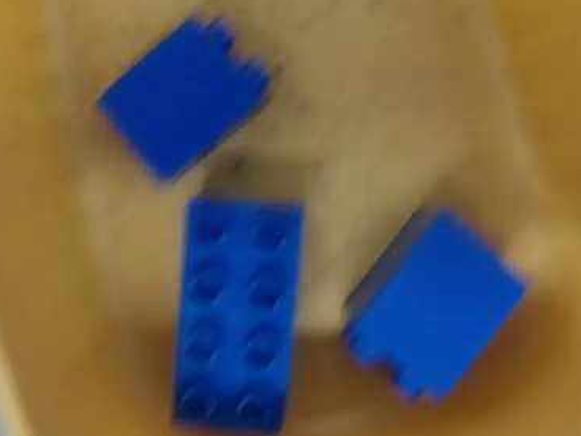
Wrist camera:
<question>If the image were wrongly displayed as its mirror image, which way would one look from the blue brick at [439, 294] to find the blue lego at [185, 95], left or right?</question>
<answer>Right</answer>
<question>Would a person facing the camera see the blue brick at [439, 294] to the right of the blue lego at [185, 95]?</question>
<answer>No</answer>
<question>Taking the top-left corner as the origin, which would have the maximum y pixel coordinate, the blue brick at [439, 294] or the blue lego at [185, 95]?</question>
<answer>The blue brick</answer>
